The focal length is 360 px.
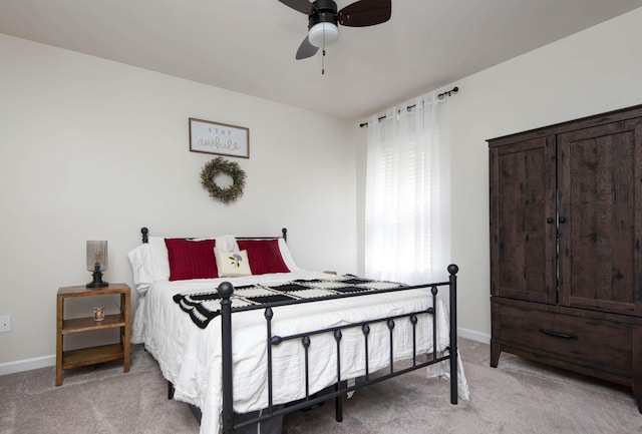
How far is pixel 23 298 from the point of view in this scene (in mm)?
2789

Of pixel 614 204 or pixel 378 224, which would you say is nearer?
pixel 614 204

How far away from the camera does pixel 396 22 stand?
2613 mm

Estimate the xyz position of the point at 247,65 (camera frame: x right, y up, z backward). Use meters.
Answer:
(-0.67, 1.39, -3.28)

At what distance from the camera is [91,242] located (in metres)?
2.83

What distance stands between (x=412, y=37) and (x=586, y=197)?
1.71 meters

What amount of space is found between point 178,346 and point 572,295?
2512 mm

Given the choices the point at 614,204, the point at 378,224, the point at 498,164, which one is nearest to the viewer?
the point at 614,204

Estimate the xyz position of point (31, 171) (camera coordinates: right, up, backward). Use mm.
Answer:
(-2288, 357, -2836)

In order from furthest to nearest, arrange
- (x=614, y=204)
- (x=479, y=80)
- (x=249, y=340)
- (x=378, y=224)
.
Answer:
1. (x=378, y=224)
2. (x=479, y=80)
3. (x=614, y=204)
4. (x=249, y=340)

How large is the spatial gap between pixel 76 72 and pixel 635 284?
172 inches

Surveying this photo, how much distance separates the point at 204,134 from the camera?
144 inches

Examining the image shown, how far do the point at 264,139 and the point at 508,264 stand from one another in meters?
2.77

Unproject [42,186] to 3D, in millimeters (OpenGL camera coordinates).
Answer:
(-2230, 241, -2873)

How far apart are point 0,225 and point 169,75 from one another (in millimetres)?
1884

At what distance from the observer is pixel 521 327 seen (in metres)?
2.66

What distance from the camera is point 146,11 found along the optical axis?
2.47 m

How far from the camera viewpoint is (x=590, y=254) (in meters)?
2.35

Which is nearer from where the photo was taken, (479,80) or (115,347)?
(115,347)

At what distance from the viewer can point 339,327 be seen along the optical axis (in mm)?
1763

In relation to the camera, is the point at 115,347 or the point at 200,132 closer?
the point at 115,347

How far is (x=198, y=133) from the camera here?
362 centimetres

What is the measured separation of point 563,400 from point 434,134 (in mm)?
2557
